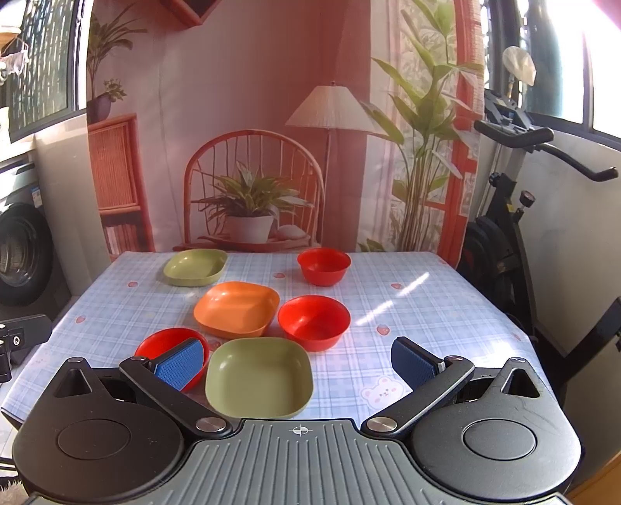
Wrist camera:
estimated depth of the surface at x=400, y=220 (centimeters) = 87
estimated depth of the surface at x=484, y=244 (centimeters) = 89
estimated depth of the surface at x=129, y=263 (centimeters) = 72
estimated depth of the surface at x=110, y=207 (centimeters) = 79
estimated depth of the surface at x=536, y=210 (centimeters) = 83
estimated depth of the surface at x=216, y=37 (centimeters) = 57
